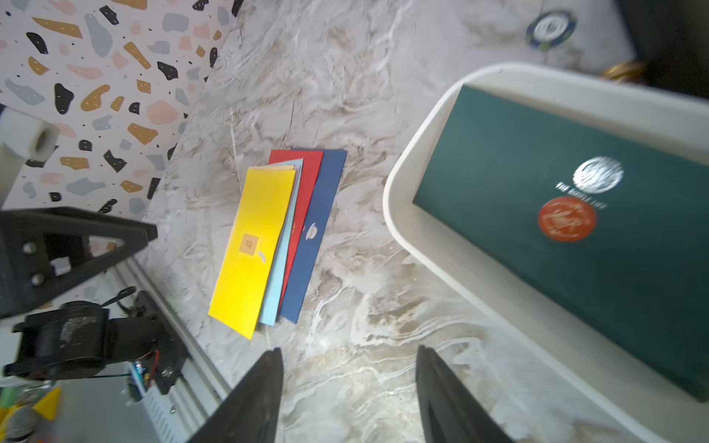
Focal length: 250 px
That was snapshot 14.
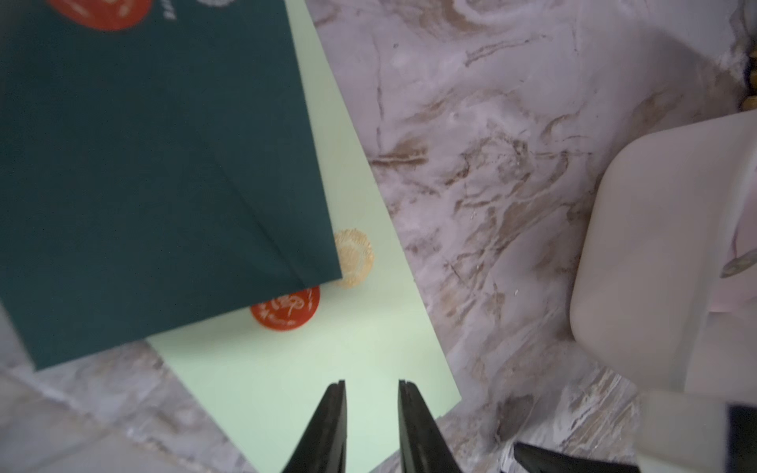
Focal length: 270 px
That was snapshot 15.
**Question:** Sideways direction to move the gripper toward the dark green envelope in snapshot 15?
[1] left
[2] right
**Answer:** 1

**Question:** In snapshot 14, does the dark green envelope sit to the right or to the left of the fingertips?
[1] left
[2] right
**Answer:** 2

